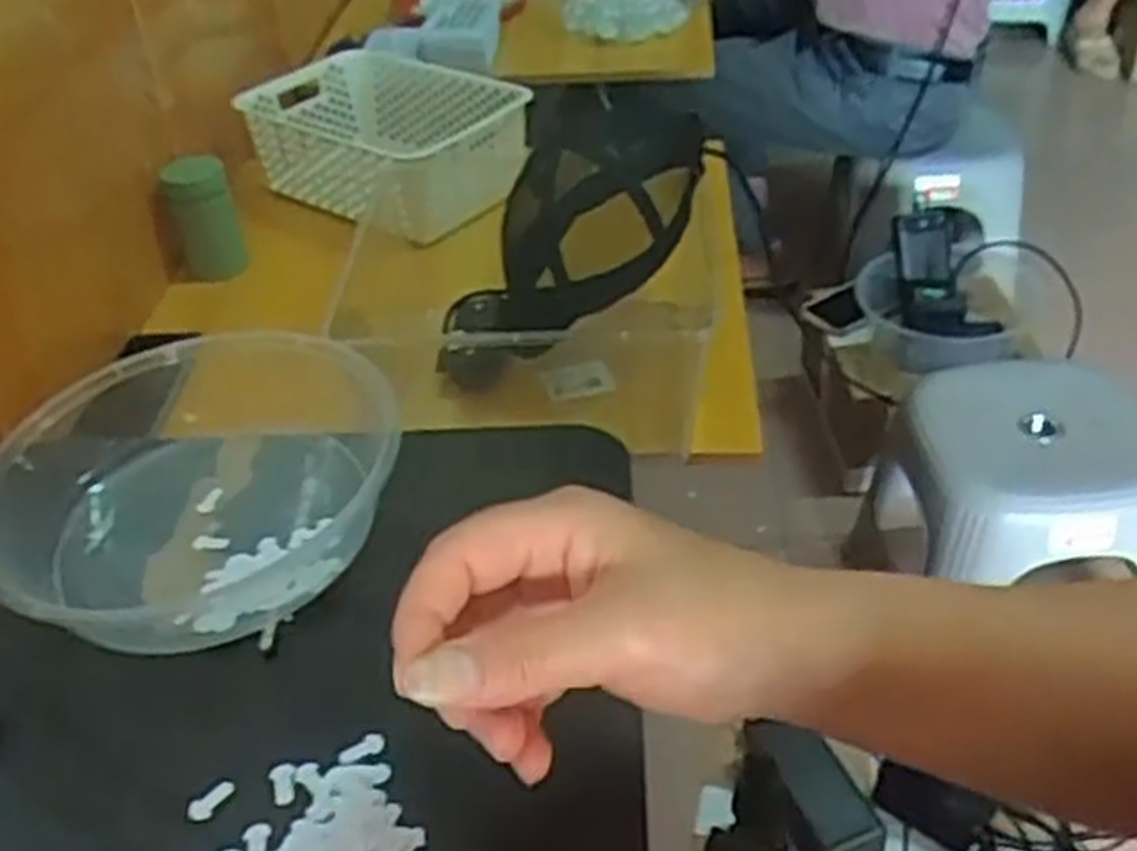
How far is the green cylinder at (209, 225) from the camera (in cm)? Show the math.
Edges: (184, 156), (222, 280)
True size ≈ 13.9 cm
Apparent size = √((222 − 184)² + (280 − 156)²) = 130 px
Focal length ≈ 1120 px
Depth = focal length × true size / apparent size = 1120 × 13.9 / 130 = 119.8 cm
